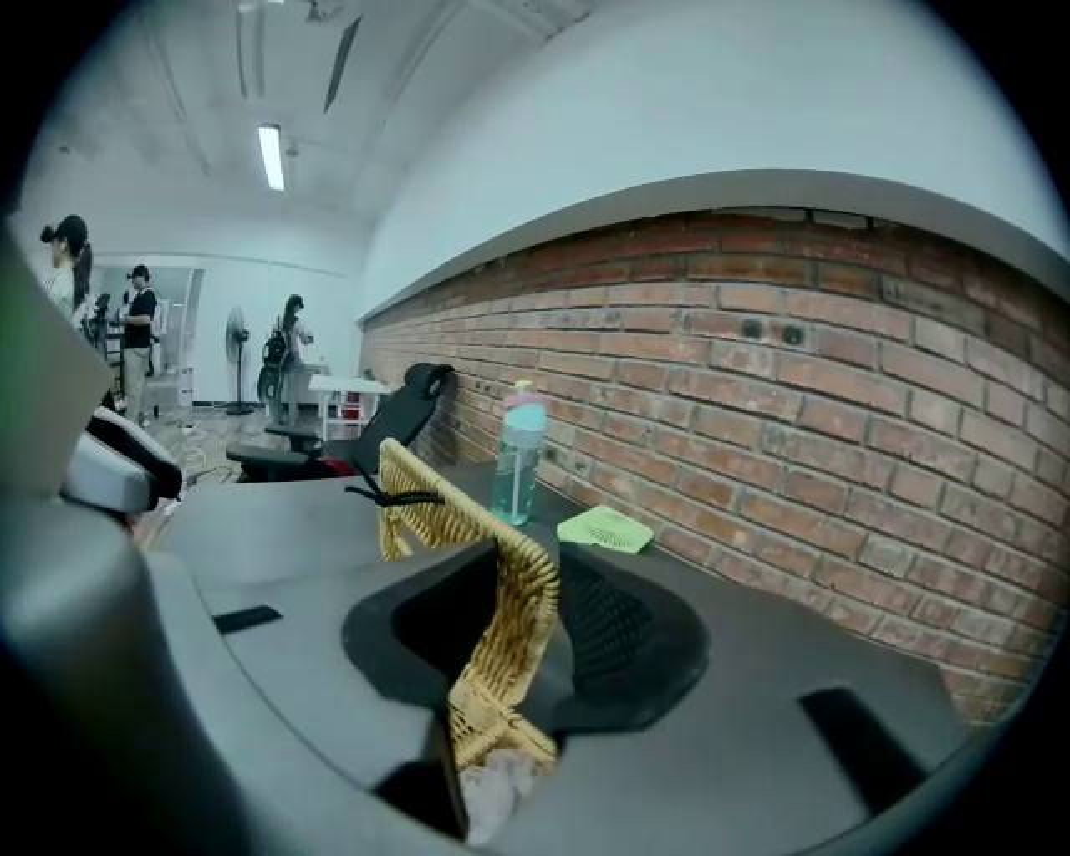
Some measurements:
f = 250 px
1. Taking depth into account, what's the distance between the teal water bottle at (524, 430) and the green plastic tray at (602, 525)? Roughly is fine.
241mm
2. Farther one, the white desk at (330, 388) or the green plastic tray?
the white desk
